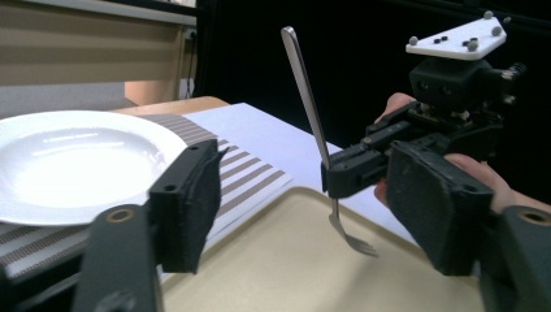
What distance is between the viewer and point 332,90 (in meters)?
1.128

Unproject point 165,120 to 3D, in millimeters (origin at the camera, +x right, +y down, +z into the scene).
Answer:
(-192, -63, 492)

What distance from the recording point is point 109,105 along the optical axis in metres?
2.099

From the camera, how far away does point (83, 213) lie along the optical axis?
229 mm

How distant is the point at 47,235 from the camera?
23.7 cm

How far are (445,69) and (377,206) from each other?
26.3cm

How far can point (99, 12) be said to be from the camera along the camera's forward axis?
4.481ft

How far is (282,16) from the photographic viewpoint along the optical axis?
119.8cm

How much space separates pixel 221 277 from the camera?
242mm

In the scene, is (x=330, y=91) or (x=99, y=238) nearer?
(x=99, y=238)

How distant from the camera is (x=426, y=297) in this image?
0.925ft

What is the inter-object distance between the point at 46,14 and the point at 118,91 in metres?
1.168

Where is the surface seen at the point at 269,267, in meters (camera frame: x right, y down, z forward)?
(-0.005, 0.105, 0.266)

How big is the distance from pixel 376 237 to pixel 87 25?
63.44 inches

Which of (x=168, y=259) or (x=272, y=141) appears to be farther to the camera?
(x=272, y=141)

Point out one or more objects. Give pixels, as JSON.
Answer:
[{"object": "fork", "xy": [311, 111]}]

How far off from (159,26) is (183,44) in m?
0.195

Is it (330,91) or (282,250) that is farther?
(330,91)
